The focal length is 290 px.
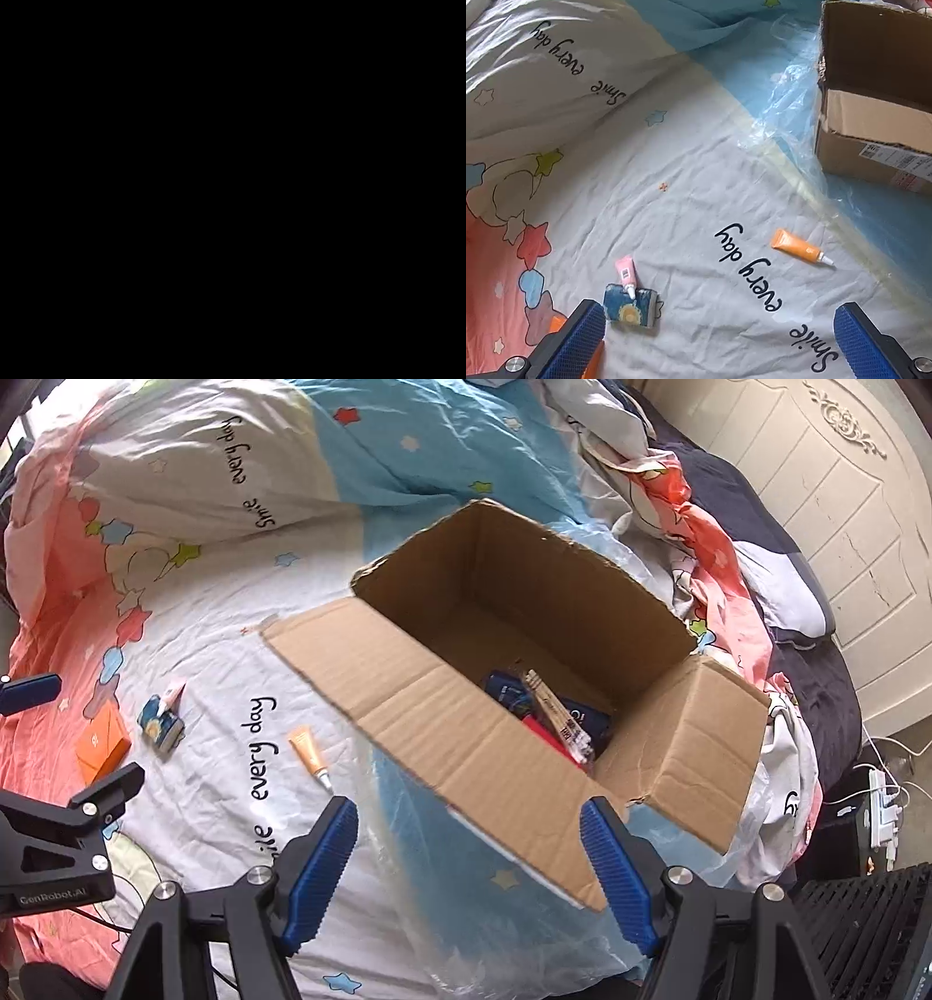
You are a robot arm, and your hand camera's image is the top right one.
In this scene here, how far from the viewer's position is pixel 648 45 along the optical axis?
16.17 inches

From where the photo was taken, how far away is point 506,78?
1.118 ft

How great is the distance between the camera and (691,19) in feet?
1.35

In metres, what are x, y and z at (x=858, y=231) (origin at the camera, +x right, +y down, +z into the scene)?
(0.186, 0.046, 0.300)

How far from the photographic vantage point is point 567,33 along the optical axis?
35.3 centimetres

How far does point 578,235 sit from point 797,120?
34.7cm

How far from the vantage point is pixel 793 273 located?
30.5 cm

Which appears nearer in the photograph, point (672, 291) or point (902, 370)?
point (902, 370)

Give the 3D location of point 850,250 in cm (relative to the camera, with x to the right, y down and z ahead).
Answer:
(17.4, 6.7, 29.7)

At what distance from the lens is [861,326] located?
8.3 cm

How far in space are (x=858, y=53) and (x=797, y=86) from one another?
107 millimetres

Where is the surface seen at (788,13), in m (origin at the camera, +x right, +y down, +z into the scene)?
(0.159, -0.336, 0.454)

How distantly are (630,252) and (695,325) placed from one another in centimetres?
12.7

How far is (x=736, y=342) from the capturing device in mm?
289

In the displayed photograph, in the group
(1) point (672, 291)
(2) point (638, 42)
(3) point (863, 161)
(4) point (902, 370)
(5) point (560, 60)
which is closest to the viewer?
(4) point (902, 370)

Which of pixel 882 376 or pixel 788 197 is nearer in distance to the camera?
pixel 882 376

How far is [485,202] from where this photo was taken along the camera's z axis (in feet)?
1.46

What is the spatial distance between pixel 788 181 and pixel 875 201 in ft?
0.37

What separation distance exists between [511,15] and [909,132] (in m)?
0.54

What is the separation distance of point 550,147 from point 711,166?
287 mm

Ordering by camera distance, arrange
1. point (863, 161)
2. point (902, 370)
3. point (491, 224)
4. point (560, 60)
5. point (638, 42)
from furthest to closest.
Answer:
point (491, 224)
point (638, 42)
point (560, 60)
point (863, 161)
point (902, 370)

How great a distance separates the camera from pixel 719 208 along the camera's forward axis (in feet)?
1.18

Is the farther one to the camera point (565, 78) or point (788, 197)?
point (565, 78)
